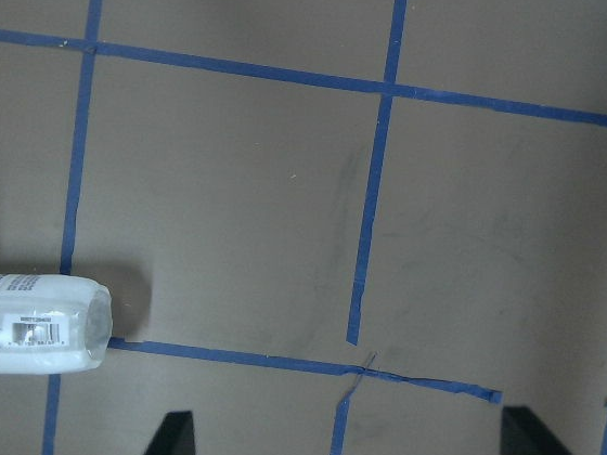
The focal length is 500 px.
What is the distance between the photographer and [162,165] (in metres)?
0.414

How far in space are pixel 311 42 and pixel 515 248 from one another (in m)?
0.242

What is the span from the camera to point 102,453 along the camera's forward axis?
0.426 m

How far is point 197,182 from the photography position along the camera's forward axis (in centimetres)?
41.5

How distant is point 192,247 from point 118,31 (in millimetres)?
183

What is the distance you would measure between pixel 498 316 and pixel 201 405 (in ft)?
0.870

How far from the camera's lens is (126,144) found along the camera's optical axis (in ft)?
1.352

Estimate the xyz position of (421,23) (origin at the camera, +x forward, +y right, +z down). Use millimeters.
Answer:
(414, 96, -167)

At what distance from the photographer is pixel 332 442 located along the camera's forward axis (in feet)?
1.415

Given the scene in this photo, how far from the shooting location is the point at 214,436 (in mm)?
428

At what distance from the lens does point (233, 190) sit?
41.7cm

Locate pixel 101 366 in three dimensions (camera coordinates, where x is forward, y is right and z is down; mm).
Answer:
(422, -170, 117)

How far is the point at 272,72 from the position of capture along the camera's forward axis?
0.412 metres

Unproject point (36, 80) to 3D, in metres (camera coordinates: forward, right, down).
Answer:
(0.407, -0.214, -0.118)

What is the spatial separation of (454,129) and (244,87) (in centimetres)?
17.7

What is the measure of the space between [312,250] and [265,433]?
0.537 feet

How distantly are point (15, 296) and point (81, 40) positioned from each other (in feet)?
0.678

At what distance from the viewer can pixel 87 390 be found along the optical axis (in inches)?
16.65
